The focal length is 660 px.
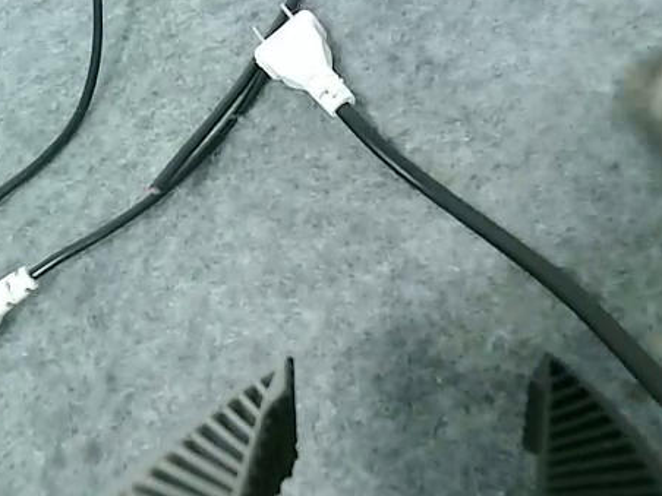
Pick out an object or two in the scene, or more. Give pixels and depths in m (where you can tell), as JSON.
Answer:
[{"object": "loose white plug", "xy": [296, 53], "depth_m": 0.188}, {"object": "black cord", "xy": [513, 255]}]

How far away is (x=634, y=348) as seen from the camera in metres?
0.129

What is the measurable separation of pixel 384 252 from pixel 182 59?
0.099m

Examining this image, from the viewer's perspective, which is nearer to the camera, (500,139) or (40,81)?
(500,139)

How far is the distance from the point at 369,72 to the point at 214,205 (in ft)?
0.194

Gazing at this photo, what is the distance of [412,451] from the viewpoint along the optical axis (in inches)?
5.86

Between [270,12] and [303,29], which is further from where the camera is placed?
[270,12]

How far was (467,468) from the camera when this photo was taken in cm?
14.4

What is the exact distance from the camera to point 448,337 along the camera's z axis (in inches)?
6.15

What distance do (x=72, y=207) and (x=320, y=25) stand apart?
93mm

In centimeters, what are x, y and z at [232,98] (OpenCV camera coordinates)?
(-2.9, -4.4, 19.7)

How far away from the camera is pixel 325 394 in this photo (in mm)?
160

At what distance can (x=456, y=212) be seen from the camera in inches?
6.47

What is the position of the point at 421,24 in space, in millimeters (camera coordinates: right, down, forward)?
(26, -65, 193)

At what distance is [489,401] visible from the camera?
5.82 inches

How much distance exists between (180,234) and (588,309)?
4.41 inches

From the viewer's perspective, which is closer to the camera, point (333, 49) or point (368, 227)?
point (368, 227)

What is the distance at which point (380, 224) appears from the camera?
17.3cm
